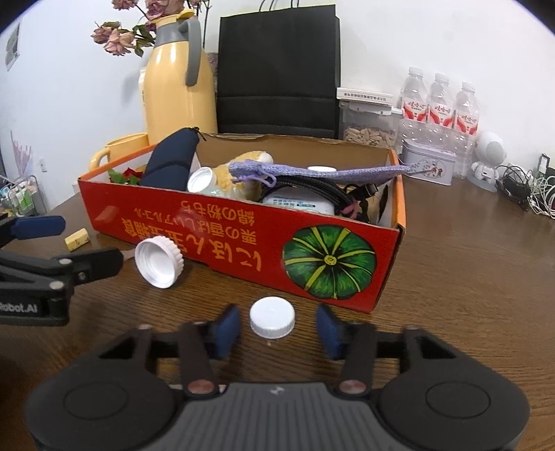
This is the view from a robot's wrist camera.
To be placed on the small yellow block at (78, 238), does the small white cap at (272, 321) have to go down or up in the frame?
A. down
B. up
B. up
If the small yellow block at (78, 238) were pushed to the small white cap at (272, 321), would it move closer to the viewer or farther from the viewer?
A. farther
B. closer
B. closer
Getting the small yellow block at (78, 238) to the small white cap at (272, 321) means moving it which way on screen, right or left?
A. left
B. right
B. right
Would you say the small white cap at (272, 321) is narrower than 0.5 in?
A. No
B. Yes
A. No
